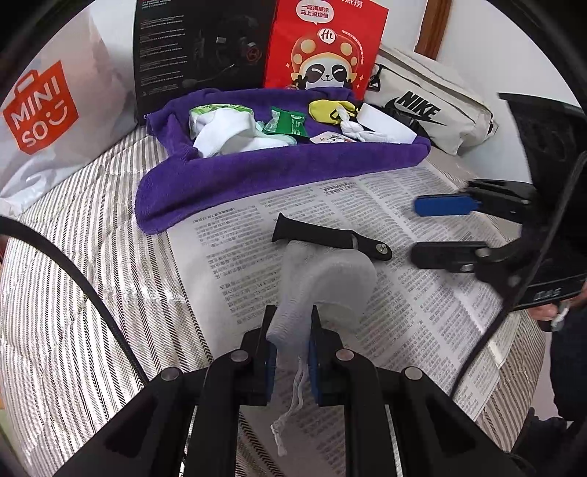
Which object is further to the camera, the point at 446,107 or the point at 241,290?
the point at 446,107

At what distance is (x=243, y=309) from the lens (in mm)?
128

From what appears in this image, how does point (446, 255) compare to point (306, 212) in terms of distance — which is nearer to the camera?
point (446, 255)

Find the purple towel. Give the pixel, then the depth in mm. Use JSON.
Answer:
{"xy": [228, 176], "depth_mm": 156}

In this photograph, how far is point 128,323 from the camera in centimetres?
10.8

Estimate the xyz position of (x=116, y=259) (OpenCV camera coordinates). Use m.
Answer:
(-0.127, 0.004, 0.130)

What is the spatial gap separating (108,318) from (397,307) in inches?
7.69

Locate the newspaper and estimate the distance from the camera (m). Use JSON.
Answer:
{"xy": [421, 312], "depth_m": 0.141}

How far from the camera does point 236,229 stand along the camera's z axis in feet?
0.53

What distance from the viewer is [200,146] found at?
0.502 ft

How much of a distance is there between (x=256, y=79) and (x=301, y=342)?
0.38 metres

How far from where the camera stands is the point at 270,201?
0.18 m

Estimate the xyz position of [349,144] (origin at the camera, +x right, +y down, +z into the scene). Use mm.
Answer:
(58, -108, 197)

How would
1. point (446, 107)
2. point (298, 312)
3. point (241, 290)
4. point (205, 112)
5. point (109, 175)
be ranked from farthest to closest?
1. point (446, 107)
2. point (205, 112)
3. point (109, 175)
4. point (241, 290)
5. point (298, 312)

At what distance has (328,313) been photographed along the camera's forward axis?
0.13 m

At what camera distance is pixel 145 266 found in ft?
0.43

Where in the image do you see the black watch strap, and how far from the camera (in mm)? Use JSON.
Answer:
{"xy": [330, 239], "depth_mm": 163}

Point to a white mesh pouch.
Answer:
(323, 278)

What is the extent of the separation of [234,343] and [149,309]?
0.06 metres

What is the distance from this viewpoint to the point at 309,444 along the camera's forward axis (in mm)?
85

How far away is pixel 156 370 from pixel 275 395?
0.222 feet
